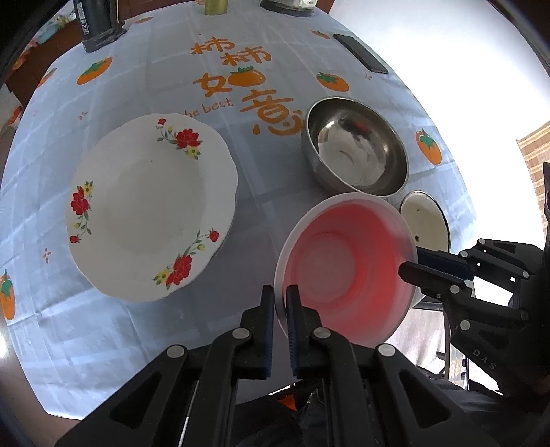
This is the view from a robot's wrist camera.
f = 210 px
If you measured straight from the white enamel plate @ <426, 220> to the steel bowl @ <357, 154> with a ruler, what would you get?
13.3 cm
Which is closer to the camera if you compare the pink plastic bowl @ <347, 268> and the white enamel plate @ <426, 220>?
The pink plastic bowl
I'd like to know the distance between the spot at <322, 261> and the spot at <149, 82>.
35.0 cm
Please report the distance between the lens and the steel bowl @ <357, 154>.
23.5 cm
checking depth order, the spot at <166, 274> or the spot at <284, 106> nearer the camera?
The spot at <166, 274>
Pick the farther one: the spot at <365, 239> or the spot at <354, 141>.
The spot at <354, 141>
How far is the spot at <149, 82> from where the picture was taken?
21.2 cm
